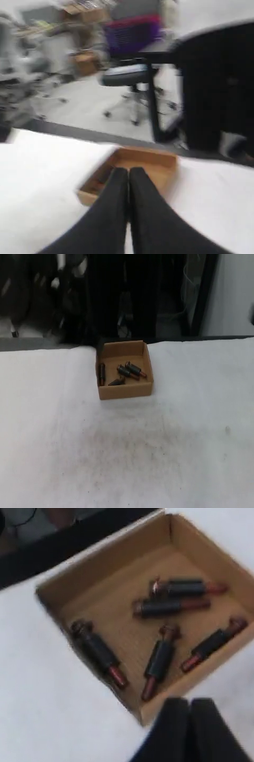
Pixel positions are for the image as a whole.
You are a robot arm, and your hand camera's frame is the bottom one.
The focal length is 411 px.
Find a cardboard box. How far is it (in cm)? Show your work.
Pixel: (114, 581)
Edge pixels: (83, 663), (222, 550)
Apparent span = √((222 − 83)² + (663 − 550)²) = 179 px
Physical span ≈ 15.7 cm
Distance = focal length × physical span / apparent span = 411 × 15.7 / 179 = 36.0 cm
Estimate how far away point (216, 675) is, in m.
0.355
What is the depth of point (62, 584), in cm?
38.1
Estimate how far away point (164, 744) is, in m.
0.089
